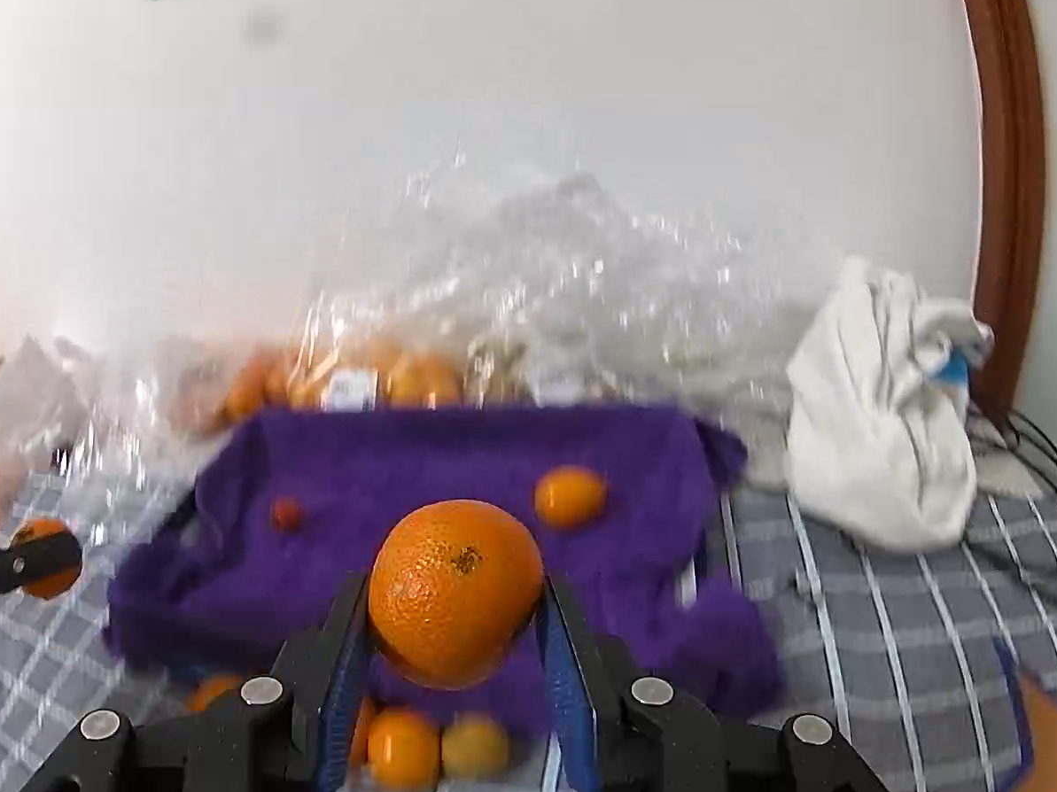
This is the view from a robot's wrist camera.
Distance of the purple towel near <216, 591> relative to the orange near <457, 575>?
about 26.3cm
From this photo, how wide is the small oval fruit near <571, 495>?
about 4.1cm
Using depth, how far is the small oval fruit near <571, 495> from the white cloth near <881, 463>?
about 17.6cm
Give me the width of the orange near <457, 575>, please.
about 3.2cm
